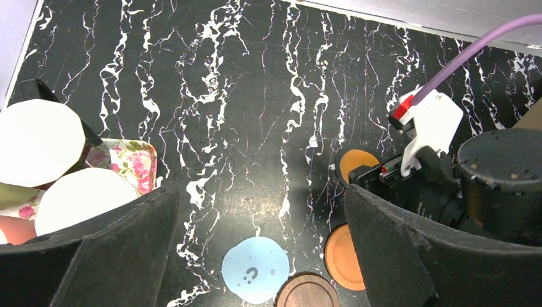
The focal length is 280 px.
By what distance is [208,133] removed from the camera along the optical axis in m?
0.400

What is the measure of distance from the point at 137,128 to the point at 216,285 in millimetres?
236

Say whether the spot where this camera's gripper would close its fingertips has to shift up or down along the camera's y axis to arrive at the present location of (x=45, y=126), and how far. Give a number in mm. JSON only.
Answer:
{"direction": "up", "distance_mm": 46}

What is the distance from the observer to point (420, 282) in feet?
0.256

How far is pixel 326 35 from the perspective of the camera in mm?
481

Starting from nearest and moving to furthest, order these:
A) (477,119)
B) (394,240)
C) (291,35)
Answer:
1. (394,240)
2. (291,35)
3. (477,119)

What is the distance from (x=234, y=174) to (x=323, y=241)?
0.158m

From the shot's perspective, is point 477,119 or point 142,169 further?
point 477,119

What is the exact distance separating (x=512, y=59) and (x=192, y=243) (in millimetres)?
695

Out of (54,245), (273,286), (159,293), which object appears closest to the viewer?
(54,245)

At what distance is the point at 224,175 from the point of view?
39.0 centimetres

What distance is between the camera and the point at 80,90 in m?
0.381

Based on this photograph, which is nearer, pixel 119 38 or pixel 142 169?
pixel 142 169

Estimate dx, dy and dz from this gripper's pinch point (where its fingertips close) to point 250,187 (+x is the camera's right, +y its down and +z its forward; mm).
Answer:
(-19, 27, 243)

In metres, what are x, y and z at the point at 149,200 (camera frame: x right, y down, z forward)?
(-0.048, 0.018, 0.114)

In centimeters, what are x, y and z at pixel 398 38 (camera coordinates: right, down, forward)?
(24.6, -21.8, 50.9)

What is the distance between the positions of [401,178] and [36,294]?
11.01 inches

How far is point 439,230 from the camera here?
8.4 centimetres

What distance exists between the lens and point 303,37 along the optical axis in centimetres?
47.2

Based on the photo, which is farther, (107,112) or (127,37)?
(127,37)

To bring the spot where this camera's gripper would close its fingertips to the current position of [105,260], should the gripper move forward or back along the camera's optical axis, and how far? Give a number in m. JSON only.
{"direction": "back", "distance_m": 0.068}

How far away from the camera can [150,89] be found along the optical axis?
0.400 metres

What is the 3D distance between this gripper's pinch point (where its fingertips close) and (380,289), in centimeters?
7.2

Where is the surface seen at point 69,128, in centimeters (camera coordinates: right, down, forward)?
(-18.5, -2.6, 25.7)

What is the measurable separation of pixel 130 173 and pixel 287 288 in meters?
0.258

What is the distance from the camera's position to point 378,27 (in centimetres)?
50.8

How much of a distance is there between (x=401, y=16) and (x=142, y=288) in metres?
0.607
